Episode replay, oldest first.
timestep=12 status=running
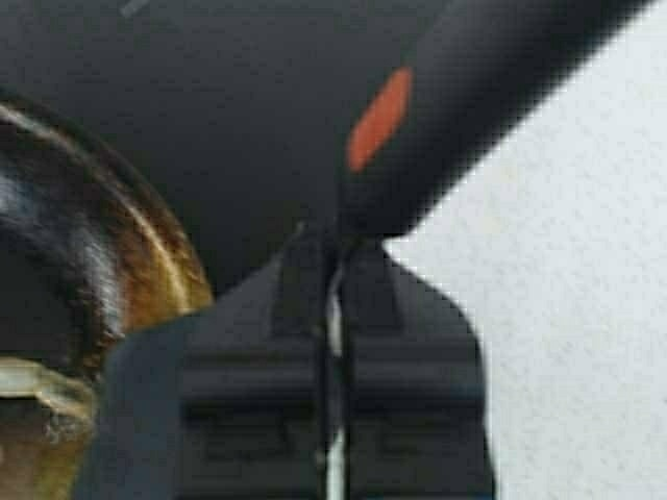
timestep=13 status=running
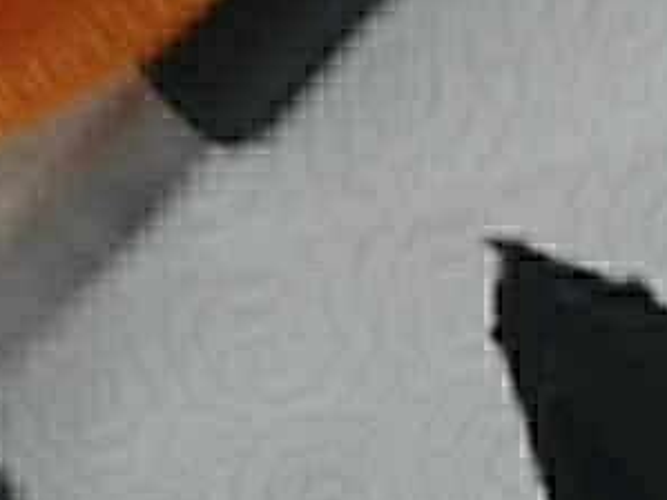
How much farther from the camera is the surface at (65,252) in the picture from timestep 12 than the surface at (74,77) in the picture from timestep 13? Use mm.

37

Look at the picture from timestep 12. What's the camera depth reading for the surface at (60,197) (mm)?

237

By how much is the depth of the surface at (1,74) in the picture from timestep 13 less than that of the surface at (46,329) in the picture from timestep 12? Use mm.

40

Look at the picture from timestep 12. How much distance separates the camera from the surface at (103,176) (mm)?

231

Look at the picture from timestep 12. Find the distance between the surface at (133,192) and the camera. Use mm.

230

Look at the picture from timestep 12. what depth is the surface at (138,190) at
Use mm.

231

